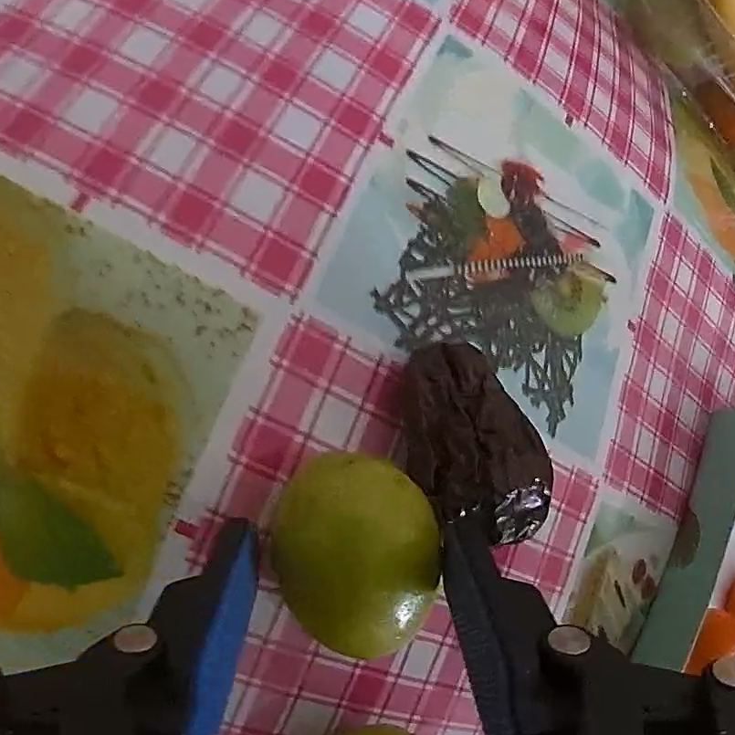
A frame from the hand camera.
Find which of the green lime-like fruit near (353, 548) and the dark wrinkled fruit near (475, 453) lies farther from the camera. the dark wrinkled fruit
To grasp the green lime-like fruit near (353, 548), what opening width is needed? roughly 0.04 m
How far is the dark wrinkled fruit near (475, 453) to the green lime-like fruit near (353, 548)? roughly 0.04 m
